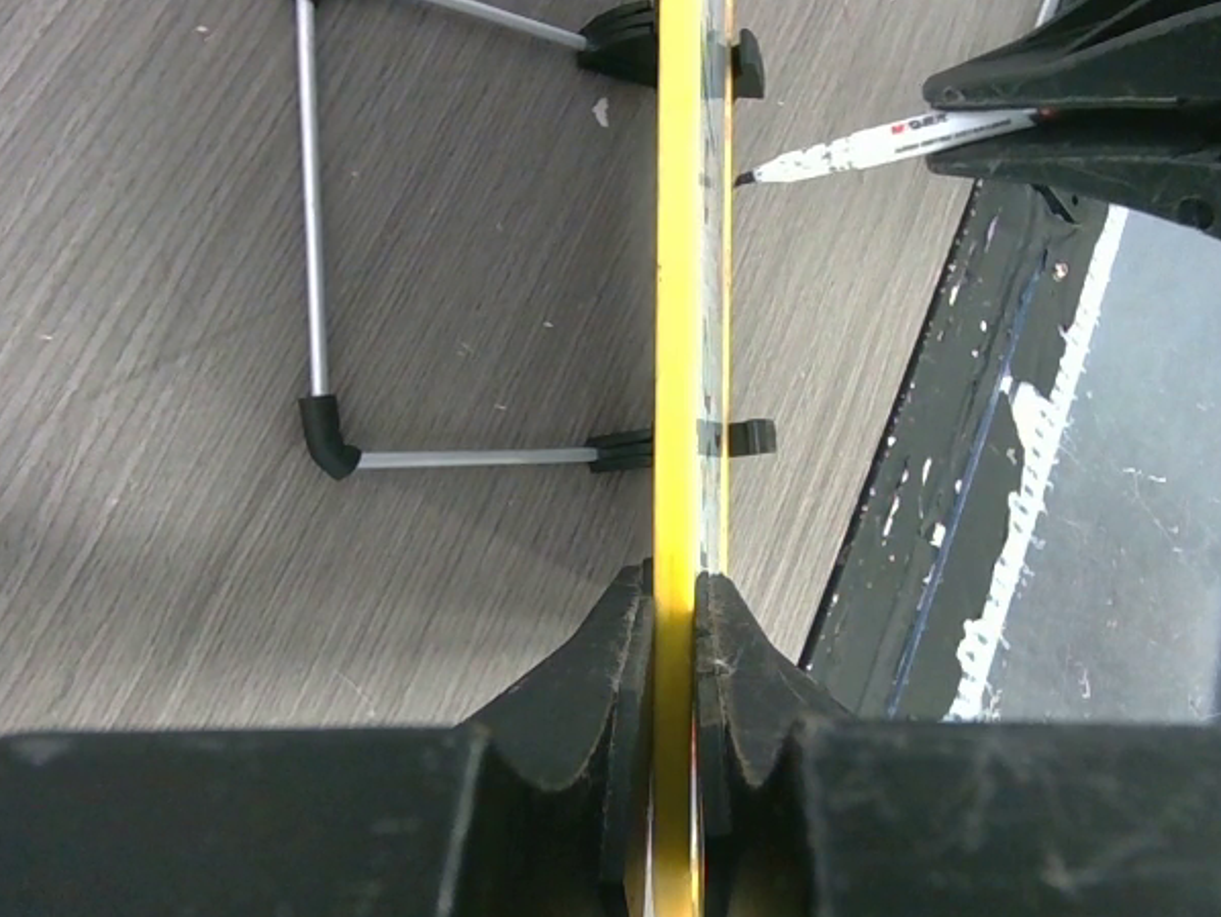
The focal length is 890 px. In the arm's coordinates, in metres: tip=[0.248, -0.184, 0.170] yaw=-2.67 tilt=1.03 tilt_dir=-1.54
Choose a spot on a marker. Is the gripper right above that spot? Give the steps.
Marker: at (934, 131)
Spot straight below the gripper: (385, 548)
Offset right in the image: about 0.109 m
Offset up in the image: about 0.114 m
Image right, in the arm's axes = (cos(yaw), sin(yaw)) = (cos(-2.67), sin(-2.67)) = (-0.891, -0.454)
Image up, in the arm's axes = (-sin(yaw), cos(yaw)) = (0.454, -0.891)
Move = offset right * image right + offset up * image up = 0.109 * (-0.891, -0.454) + 0.114 * (0.454, -0.891) = (-0.045, -0.151) m
New position = tip + move = (0.248, -0.184) + (-0.045, -0.151) = (0.203, -0.335) m
Length of the move = sqrt((-0.045)^2 + (-0.151)^2) = 0.158 m
Lined up (within 0.02 m)? 0.158 >= 0.02, so no
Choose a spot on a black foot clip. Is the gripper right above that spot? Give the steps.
Black foot clip: at (621, 54)
Spot straight below the gripper: (385, 548)
Offset right in the image: about 0.081 m
Offset up in the image: about 0.176 m
Image right, in the arm's axes = (cos(yaw), sin(yaw)) = (cos(-2.67), sin(-2.67)) = (-0.891, -0.454)
Image up, in the arm's axes = (-sin(yaw), cos(yaw)) = (0.454, -0.891)
Move = offset right * image right + offset up * image up = 0.081 * (-0.891, -0.454) + 0.176 * (0.454, -0.891) = (0.008, -0.194) m
New position = tip + move = (0.248, -0.184) + (0.008, -0.194) = (0.256, -0.378) m
Length of the move = sqrt(0.008^2 + (-0.194)^2) = 0.194 m
Lined up (within 0.02 m)? 0.194 >= 0.02, so no
